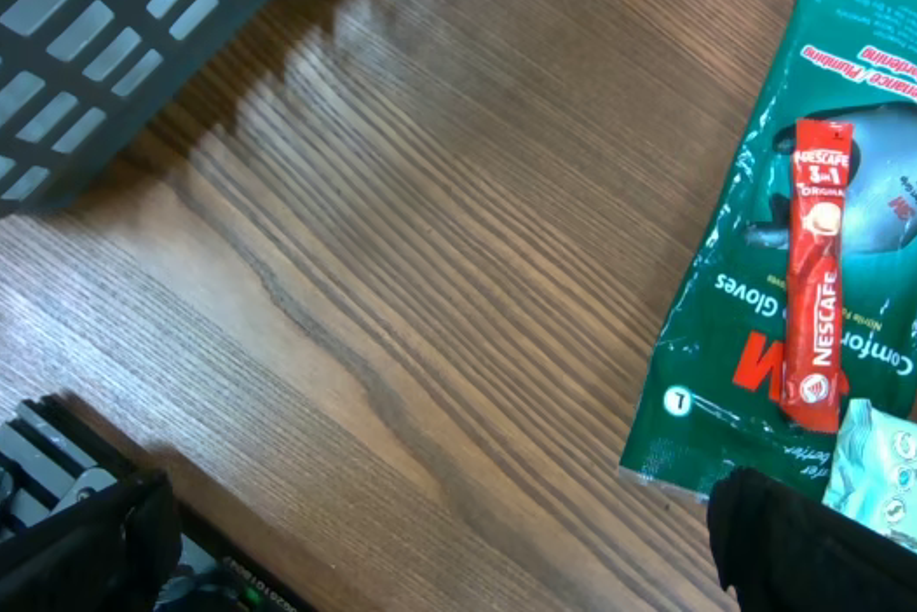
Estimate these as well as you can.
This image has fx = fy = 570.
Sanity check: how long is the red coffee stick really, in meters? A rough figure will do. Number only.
0.15
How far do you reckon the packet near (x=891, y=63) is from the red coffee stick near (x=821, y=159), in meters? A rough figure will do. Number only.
0.06
